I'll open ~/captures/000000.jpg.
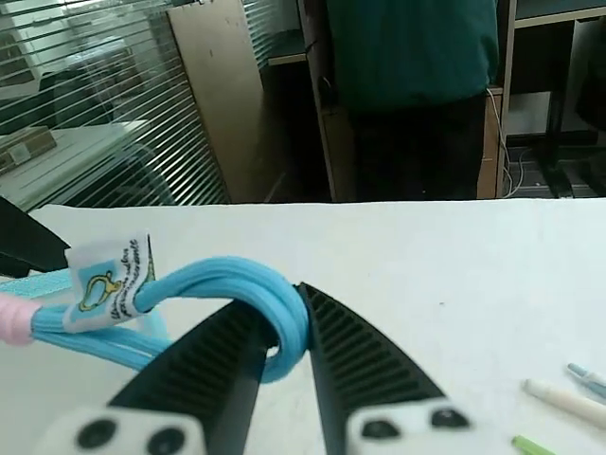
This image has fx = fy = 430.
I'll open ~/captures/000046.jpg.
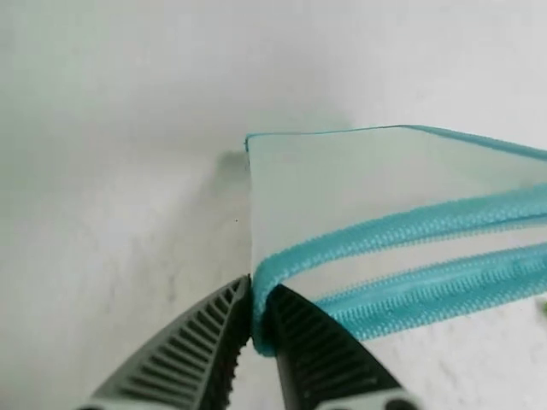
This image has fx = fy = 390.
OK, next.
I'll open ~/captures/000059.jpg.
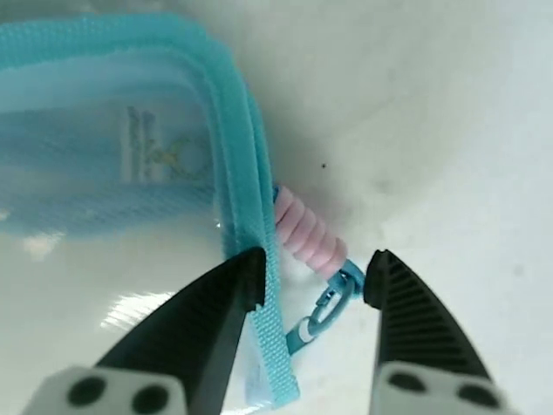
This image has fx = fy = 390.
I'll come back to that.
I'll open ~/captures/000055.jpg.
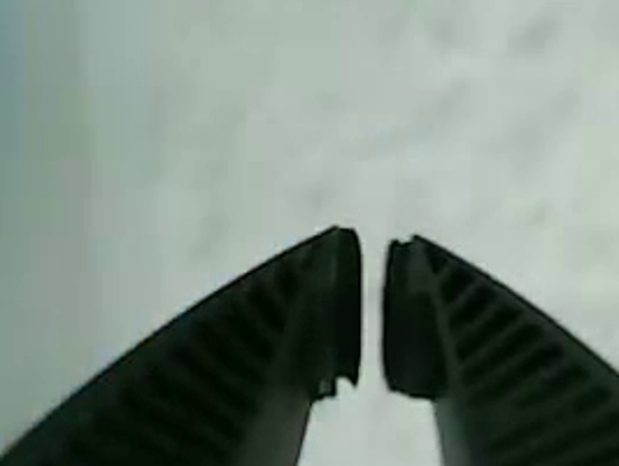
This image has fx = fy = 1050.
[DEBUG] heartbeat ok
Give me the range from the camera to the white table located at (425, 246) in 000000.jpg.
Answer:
Around 50.1 centimeters.
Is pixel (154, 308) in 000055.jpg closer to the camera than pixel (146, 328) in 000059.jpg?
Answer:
No.
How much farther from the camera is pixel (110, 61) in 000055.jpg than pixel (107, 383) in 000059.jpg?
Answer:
12.9 centimeters.
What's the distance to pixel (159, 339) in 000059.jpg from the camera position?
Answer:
Around 9.4 centimeters.
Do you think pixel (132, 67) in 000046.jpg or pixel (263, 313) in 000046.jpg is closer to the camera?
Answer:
Pixel (263, 313) in 000046.jpg.
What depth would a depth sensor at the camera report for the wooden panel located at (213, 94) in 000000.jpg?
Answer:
Around 130.4 centimeters.
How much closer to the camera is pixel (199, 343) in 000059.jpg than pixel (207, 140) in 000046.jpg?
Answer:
23.2 centimeters.
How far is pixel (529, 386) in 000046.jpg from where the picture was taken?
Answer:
Around 33.0 centimeters.
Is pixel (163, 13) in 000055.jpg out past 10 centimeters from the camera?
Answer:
Yes.
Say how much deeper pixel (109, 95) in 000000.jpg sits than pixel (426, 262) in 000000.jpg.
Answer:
Around 50.3 centimeters.
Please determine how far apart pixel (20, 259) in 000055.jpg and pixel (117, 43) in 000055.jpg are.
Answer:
Around 4.6 centimeters.
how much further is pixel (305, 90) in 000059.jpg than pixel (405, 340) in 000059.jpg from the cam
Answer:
Around 6.0 centimeters.
